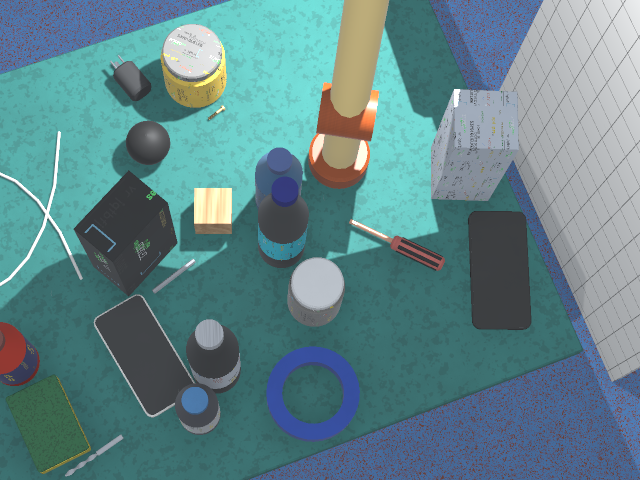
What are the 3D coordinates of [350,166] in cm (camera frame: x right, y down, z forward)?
(3.9, -9.4, 153.3)

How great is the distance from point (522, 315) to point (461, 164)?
0.224m

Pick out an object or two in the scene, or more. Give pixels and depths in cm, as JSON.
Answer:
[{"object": "jar", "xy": [315, 291], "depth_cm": 141.7}, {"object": "box", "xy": [127, 233], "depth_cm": 135.2}]

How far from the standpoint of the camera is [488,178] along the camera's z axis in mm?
1478

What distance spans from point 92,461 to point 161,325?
0.609 feet

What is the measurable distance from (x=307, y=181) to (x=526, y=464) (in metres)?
1.049

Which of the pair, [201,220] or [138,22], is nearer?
[201,220]

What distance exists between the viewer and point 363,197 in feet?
5.116

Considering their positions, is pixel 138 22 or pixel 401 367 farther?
pixel 138 22

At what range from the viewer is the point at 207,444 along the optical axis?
1.463 metres

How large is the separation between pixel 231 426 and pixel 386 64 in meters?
0.526

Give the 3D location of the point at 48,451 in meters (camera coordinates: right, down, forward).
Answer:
(-0.324, 0.252, 1.426)

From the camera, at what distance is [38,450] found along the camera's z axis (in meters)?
1.425

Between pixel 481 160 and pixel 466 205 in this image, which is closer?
pixel 481 160

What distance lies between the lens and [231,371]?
4.510 ft

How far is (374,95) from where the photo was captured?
4.546ft

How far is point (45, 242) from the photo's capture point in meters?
1.522

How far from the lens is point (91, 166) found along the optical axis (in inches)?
61.14
